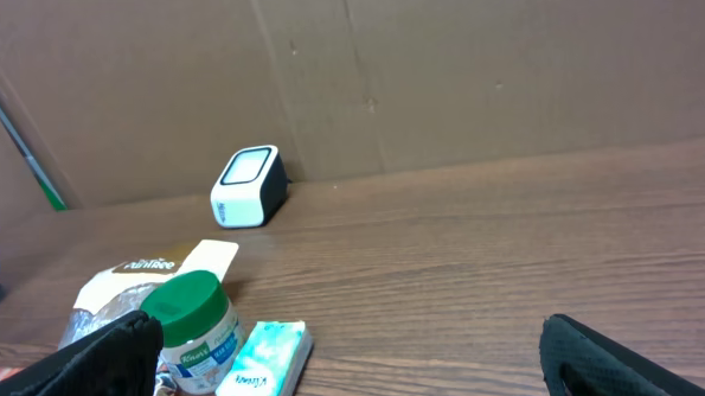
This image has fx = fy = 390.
[request] How far is the surface at [549, 238] from where the picture was taken?
[reply] 39.6 cm
[request] Where along the depth axis is the surface at [549, 138], counting from the camera?
[reply] 55.9 cm
[request] what depth is the surface at [628, 170] at
[reply] 47.5 cm
[request] Is the surface at [160, 158] less than 43 cm from the camera? Return a boolean.
[reply] False
[request] What's the distance to the surface at [236, 107] from the camera position?
[reply] 67.7 cm
[request] Compute the depth of the surface at [575, 199] in camera coordinates.
[reply] 44.8 cm
[request] Quick one: depth of the surface at [494, 172]?
[reply] 55.6 cm
[request] Roughly how far is the surface at [236, 107] from the surface at [494, 172] in the actual scene?
[reply] 44.7 cm
